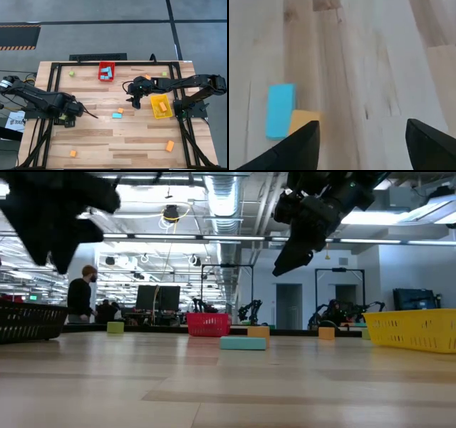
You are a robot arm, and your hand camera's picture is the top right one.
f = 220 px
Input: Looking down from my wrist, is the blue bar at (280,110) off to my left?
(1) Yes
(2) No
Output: (1) Yes
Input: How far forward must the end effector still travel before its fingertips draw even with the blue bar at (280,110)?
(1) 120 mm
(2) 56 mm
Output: (1) 120 mm
